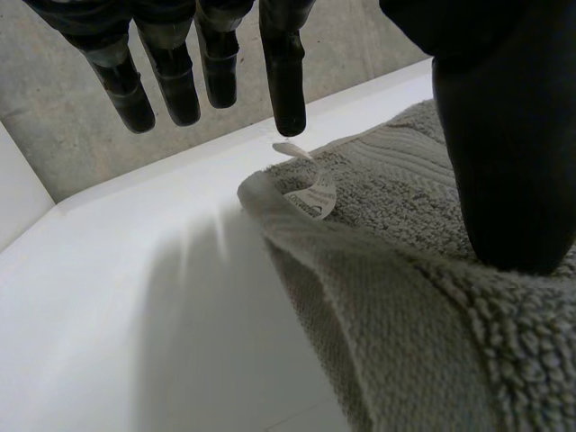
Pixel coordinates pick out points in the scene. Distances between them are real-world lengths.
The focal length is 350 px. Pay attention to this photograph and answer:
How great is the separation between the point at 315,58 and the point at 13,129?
47.4 centimetres

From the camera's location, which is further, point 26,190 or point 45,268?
point 26,190

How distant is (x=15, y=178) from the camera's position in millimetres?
470

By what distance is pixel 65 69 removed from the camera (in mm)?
504

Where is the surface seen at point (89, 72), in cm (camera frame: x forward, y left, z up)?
(51.2, 29.2, 21.5)

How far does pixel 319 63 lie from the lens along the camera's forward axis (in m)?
0.59

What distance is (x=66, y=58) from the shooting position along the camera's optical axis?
500mm

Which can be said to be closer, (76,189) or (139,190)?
(139,190)

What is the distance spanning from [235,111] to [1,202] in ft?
1.12

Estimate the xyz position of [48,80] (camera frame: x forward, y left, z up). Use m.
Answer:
(0.503, 0.346, 0.199)

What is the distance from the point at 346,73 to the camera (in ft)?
1.99

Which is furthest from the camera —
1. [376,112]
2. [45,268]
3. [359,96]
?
[359,96]

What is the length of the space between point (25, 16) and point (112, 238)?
377 millimetres

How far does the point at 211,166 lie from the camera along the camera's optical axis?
1.460 feet

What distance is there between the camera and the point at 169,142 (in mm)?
573

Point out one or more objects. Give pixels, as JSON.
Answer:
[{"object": "towel", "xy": [405, 298]}, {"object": "small white label", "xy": [314, 191]}]

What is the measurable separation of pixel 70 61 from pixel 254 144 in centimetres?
29.5

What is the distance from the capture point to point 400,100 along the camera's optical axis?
1.460 feet
